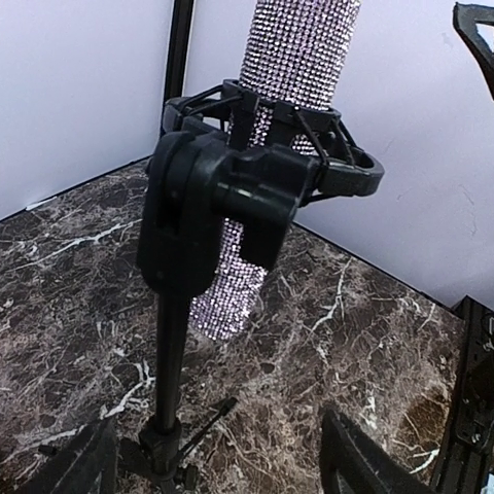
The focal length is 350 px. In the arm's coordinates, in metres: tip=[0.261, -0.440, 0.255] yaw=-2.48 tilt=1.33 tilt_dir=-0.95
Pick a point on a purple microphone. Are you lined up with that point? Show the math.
Purple microphone: pixel (297, 43)
Spot straight below the gripper: below the image
Offset right in the image ≈ 0.018 m
Offset up in the image ≈ 0.094 m
Image right, in the arm's axes = (cos(yaw), sin(yaw)) = (cos(-2.48), sin(-2.48)) = (-0.789, -0.614)
Image up, in the arm's axes = (-sin(yaw), cos(yaw)) = (0.614, -0.789)
Move = offset right * image right + offset up * image up = 0.018 * (-0.789, -0.614) + 0.094 * (0.614, -0.789) = (0.044, -0.085) m
Goal = tip + move = (0.261, -0.440) + (0.044, -0.085) = (0.305, -0.525) m
Distance to move = sqrt(0.044^2 + (-0.085)^2) = 0.096 m
Lined up (within 0.02 m)? 0.096 >= 0.02, so no
